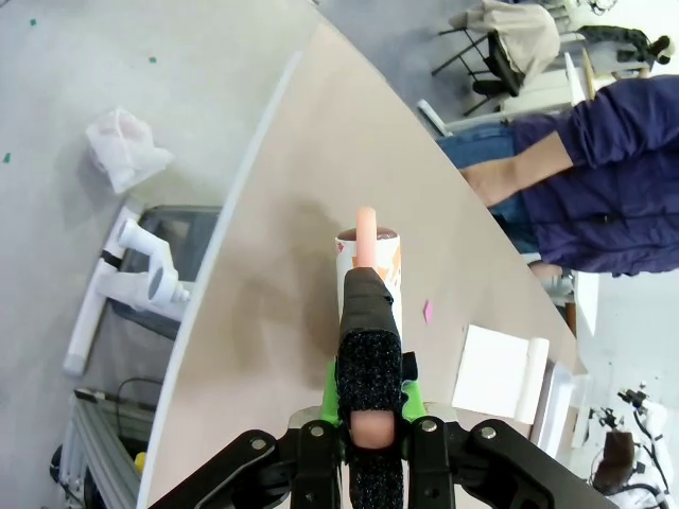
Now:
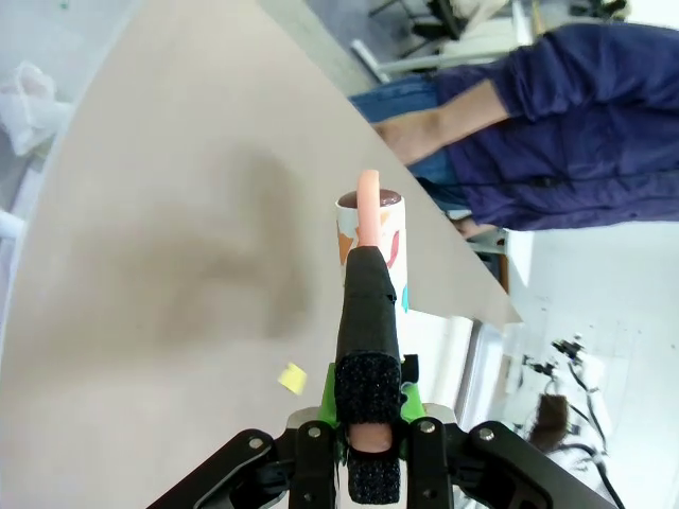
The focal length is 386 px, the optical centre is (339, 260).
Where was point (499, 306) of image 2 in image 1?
[568, 345]
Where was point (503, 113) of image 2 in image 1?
[569, 162]
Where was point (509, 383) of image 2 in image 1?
[576, 437]
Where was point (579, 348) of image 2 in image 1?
[644, 397]
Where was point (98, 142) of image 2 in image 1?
[276, 171]
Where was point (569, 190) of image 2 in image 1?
[623, 227]
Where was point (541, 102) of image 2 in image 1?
[601, 151]
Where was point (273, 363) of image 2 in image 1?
hidden
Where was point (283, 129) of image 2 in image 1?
[399, 175]
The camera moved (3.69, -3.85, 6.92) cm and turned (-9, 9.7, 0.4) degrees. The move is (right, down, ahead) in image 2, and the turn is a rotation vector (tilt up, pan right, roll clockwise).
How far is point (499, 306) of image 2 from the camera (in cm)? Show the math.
Match in image 1: (568, 345)
Lens distortion: too large to triangulate
Depth by eye ≈ 102.1 cm
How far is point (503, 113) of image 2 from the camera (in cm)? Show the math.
Match in image 1: (569, 162)
Lens distortion: too large to triangulate
Depth by eye ≈ 49.7 cm
